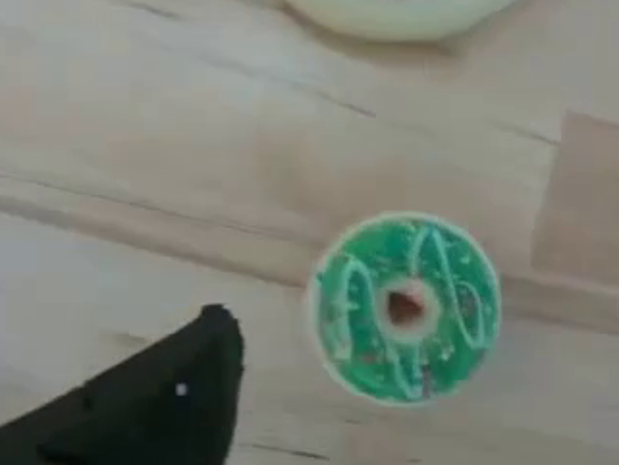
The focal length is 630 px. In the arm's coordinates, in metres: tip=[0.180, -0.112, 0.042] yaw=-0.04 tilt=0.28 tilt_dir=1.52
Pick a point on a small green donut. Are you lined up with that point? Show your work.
Small green donut: at (407, 305)
Going straight down, the gripper lands at: (420, 283)
Error right in the image ≈ -0.003 m
Error up in the image ≈ -0.006 m
Image right, in the arm's axes = (cos(yaw), sin(yaw)) = (cos(-0.04), sin(-0.04)) = (0.999, -0.040)
Image up, in the arm's axes = (-sin(yaw), cos(yaw)) = (0.040, 0.999)
Move = error right · image right + error up · image up = -0.003 · (0.999, -0.040) + (-0.006) · (0.040, 0.999) = (-0.003, -0.006) m
Target = tip + move = (0.180, -0.112) + (-0.003, -0.006) = (0.177, -0.118) m
Distance to move = √((-0.003)² + (-0.006)²) = 0.007 m
Lined up (within 0.02 m)? 0.007 < 0.02, so yes
